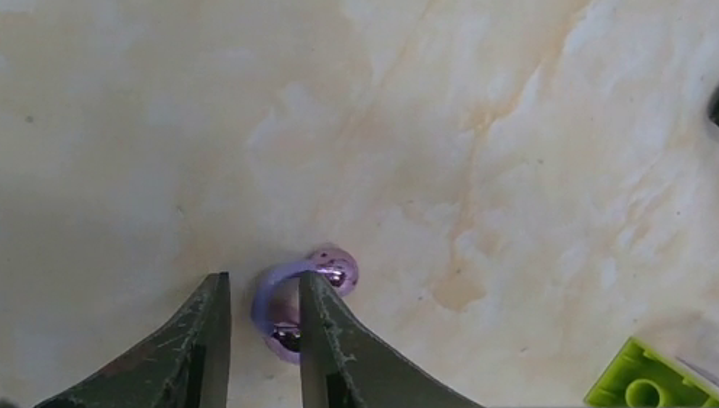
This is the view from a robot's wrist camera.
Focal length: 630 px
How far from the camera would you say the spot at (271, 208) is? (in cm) About 14.7cm
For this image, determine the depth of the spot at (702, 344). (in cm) About 28.5cm
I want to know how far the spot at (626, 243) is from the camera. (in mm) About 225mm
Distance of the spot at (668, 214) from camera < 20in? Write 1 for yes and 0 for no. 1
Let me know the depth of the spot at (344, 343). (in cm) About 10.2cm
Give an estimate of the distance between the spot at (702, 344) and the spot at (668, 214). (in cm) About 8.8cm
